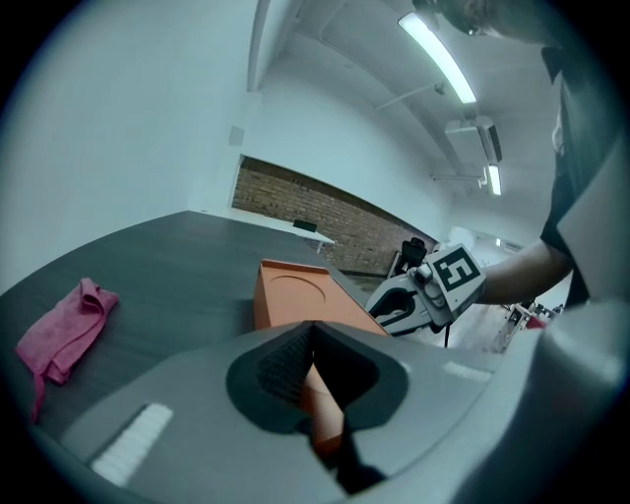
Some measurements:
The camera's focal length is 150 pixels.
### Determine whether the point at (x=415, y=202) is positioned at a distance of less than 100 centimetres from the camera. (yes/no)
No

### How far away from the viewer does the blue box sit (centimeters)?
Blue box not found

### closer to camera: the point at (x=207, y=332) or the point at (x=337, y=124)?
The point at (x=207, y=332)

